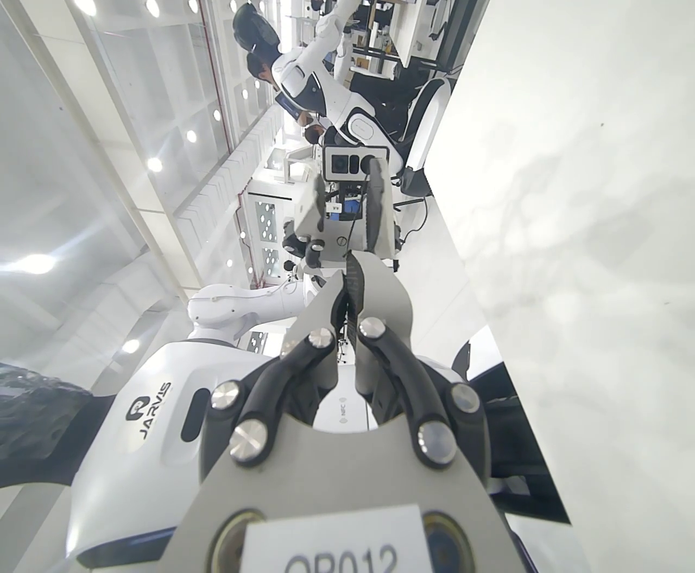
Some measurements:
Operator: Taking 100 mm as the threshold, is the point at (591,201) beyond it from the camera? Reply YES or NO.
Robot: YES.
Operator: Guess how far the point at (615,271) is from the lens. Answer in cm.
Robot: 17.2 cm.
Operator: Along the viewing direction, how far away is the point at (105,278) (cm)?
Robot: 365.6 cm.
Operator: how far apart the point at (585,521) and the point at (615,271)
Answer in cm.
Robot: 17.7 cm.
